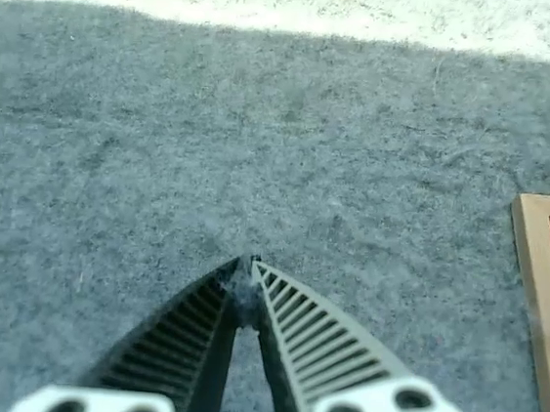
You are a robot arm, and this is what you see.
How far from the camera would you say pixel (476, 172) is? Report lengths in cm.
18.9 cm.
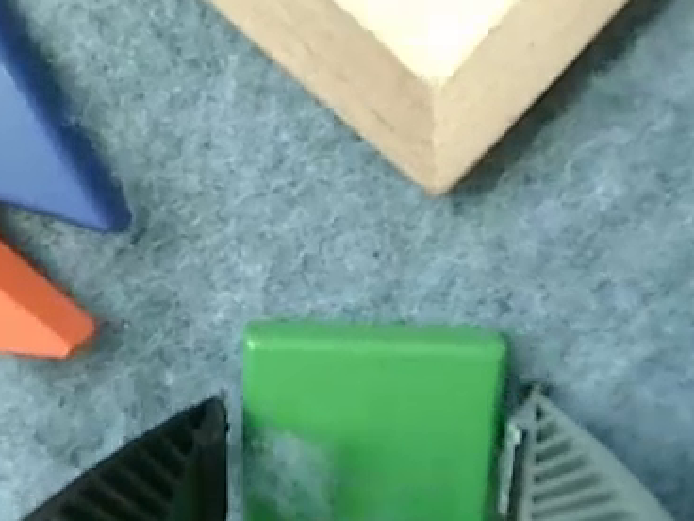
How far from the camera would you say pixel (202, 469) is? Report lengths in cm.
11.2 cm.
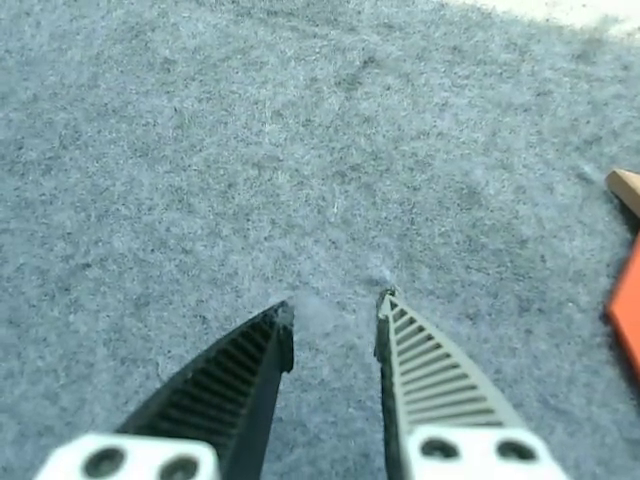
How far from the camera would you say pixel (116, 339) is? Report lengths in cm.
17.1 cm.
